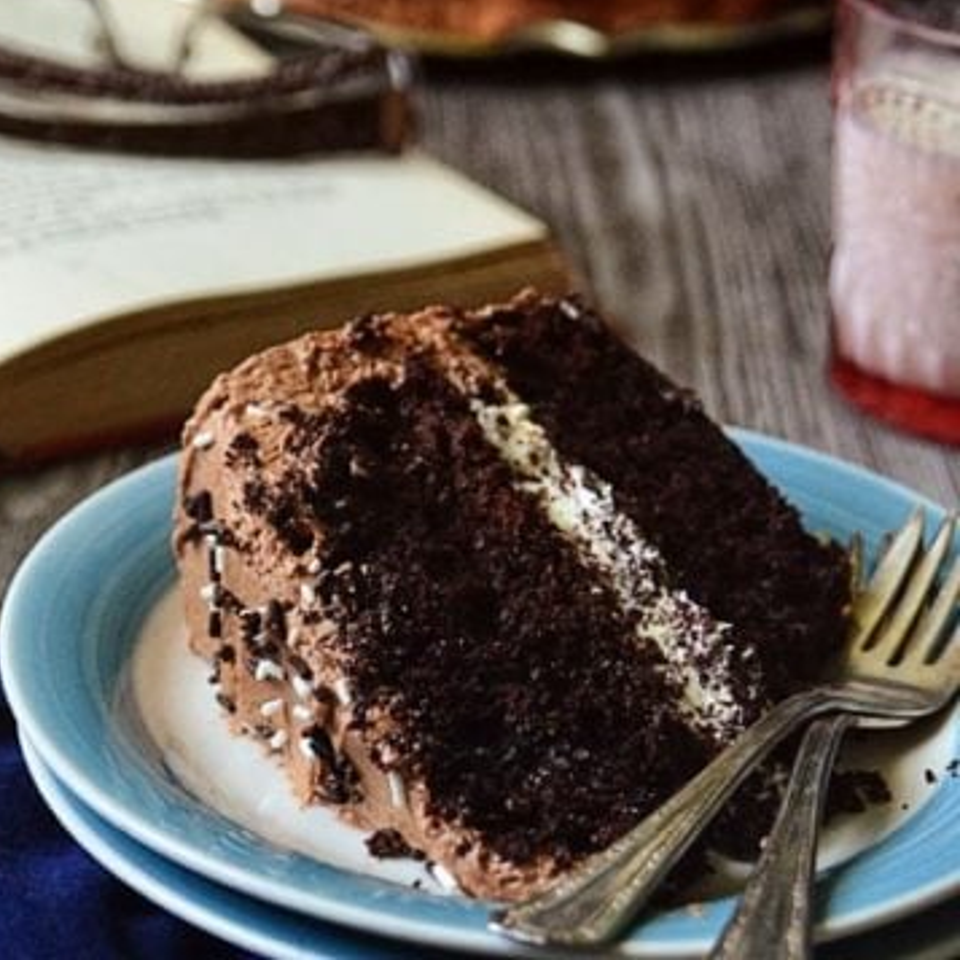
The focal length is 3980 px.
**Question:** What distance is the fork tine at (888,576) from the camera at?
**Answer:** 0.682 m

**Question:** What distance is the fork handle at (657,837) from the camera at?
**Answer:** 0.600 m

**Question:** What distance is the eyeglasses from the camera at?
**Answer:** 0.937 m

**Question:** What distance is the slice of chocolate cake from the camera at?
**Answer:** 0.640 m

